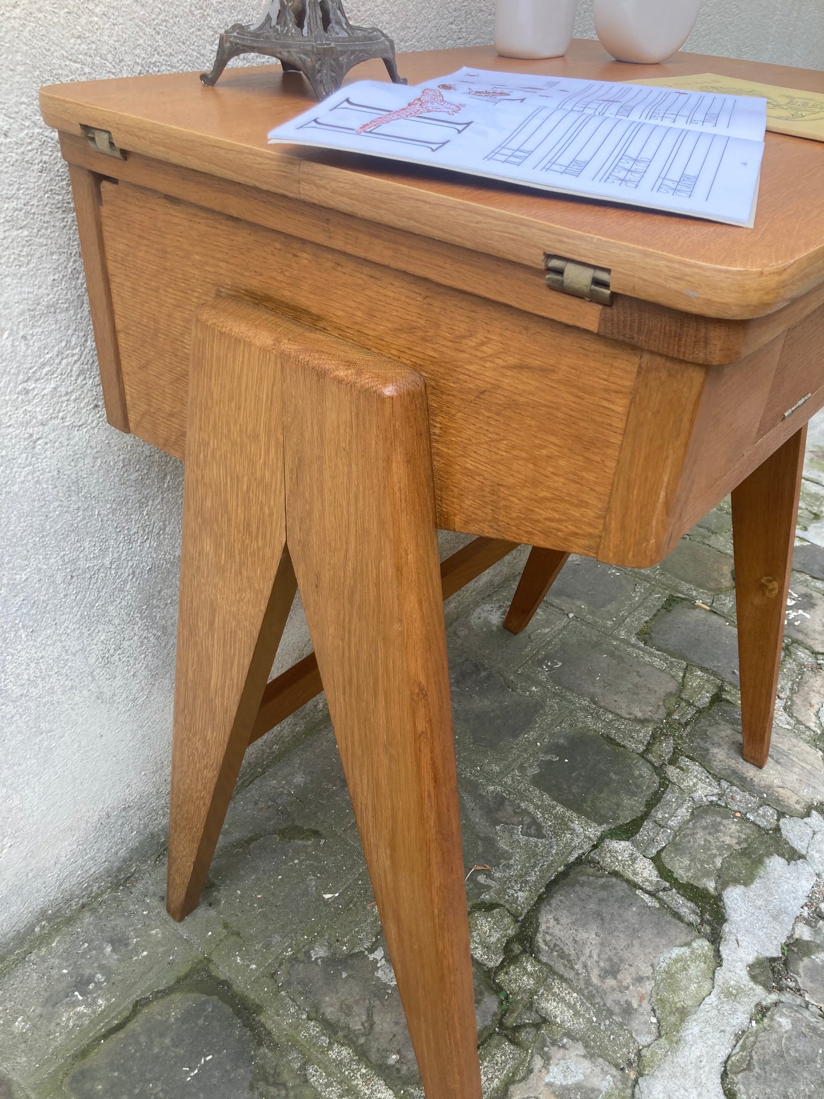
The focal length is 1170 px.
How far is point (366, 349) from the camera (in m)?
0.855
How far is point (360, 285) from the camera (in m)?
0.843
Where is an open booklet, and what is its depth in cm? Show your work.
Position in the image: (559, 138)
Edges: (274, 130), (757, 156)
Span in pixels = √((757 − 274)² + (156 − 130)²) = 484 px
True span ≈ 34.0 cm
Distance = focal length × true span ÷ span in pixels = 1170 × 34.0 ÷ 484 = 82.2 cm
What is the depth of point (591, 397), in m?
0.764
